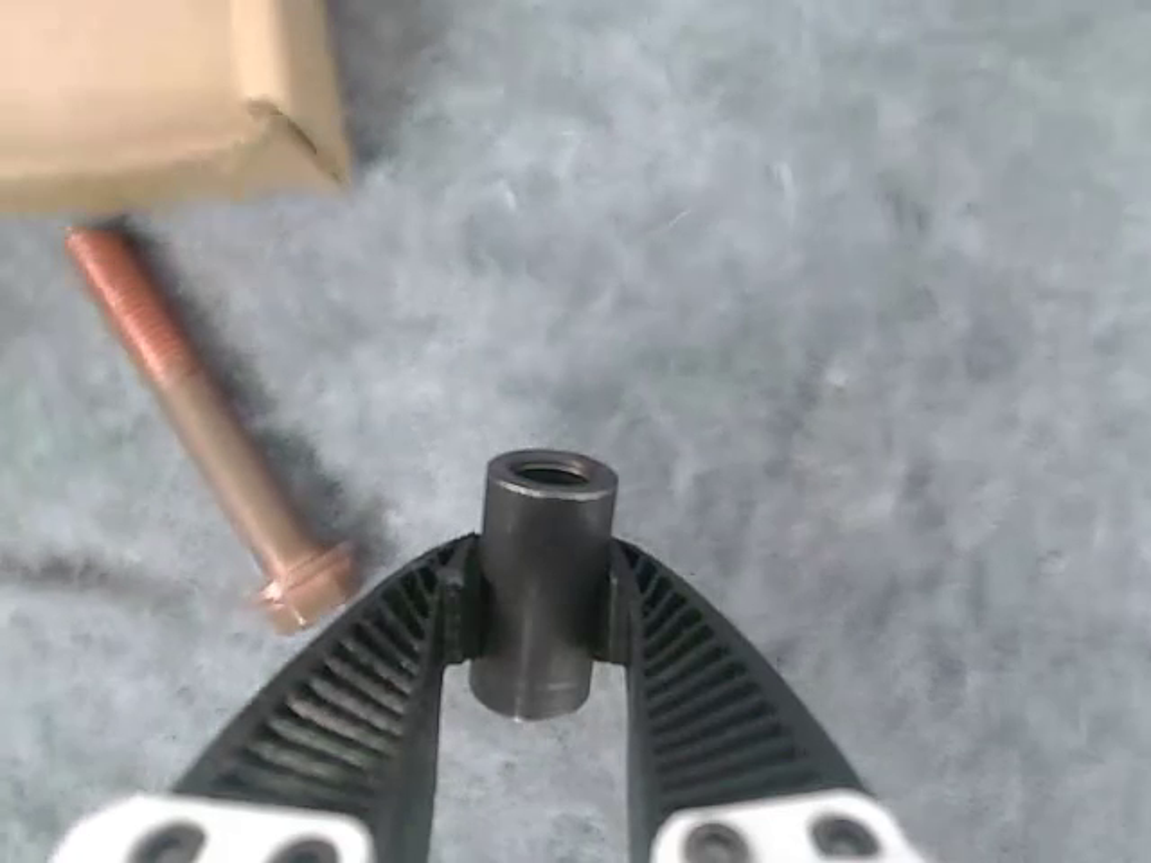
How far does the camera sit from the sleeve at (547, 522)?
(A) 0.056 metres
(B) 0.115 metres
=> (B)
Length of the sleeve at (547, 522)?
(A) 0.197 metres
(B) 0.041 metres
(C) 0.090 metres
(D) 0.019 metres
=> (B)
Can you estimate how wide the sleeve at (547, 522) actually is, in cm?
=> 1.9 centimetres.
